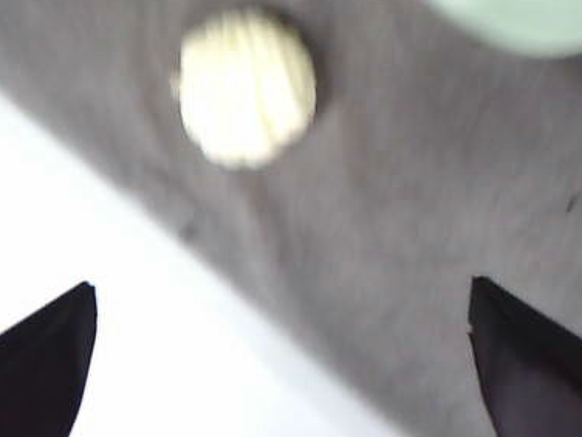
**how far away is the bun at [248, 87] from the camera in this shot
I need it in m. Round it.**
It's roughly 0.26 meters from the lens.

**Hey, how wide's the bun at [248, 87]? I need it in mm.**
Maybe 55 millimeters.

